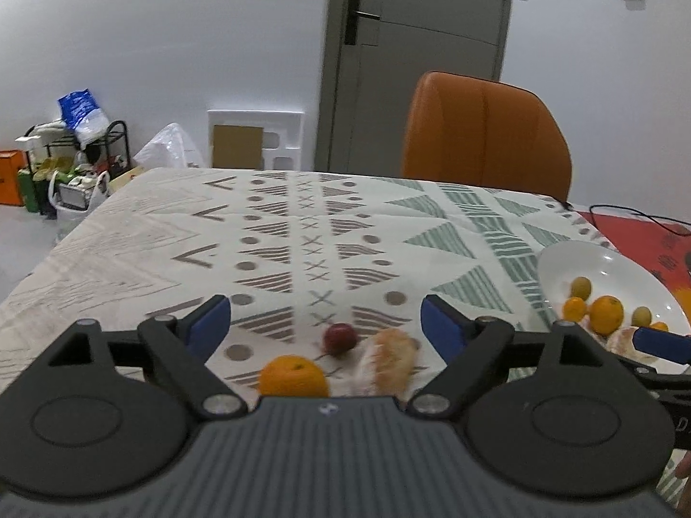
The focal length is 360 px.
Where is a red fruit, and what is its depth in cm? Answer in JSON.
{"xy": [339, 337], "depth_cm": 23.7}
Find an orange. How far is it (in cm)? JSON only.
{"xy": [286, 376], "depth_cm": 18.6}
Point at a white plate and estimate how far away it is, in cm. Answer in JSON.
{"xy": [613, 275], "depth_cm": 30.9}
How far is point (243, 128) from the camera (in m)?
1.631
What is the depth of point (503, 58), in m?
1.524
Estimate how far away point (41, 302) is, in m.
0.232
